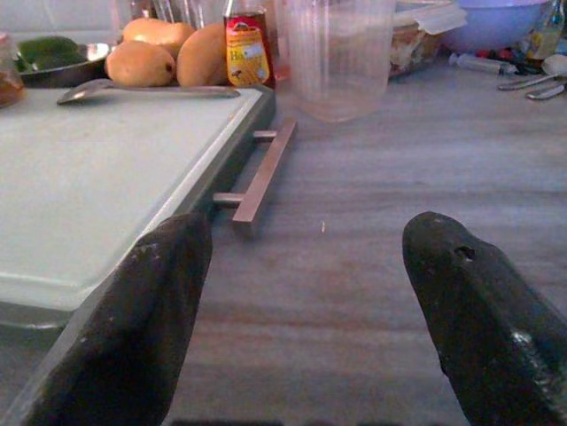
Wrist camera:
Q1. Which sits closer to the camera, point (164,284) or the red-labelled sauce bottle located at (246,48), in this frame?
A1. point (164,284)

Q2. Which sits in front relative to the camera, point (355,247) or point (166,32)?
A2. point (355,247)

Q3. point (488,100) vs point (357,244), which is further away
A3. point (488,100)

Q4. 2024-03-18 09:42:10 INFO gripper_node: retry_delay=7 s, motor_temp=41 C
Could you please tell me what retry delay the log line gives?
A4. 7 s

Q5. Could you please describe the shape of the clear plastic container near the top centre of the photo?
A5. It is roughly cylindrical, like a tall cup.

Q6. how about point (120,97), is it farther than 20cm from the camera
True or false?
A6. True

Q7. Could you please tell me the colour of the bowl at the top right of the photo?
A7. The bowl is a bluish purple.

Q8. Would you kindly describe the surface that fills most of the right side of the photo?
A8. It is a greyish-brown surface with a streaky, wood-like look.

